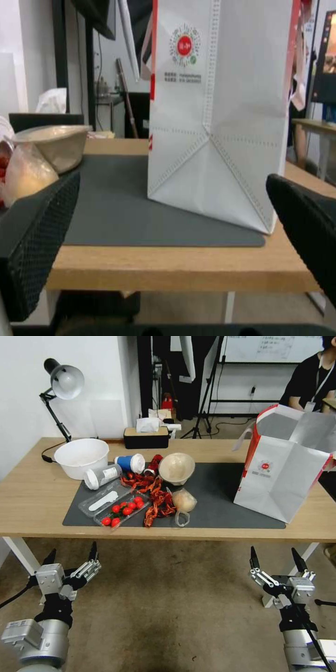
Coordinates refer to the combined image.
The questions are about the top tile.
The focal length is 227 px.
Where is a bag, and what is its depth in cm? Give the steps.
Pixel: (222, 111)
Edge pixels: (150, 112), (288, 117)
Size in the image = sqrt((288 - 150)**2 + (117 - 112)**2) = 138 px
Actual size ~ 18.8 cm
Depth = focal length * actual size / size in the image = 227 * 18.8 / 138 = 30.9 cm
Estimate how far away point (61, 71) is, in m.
0.951
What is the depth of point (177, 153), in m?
0.346
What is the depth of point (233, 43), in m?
0.287
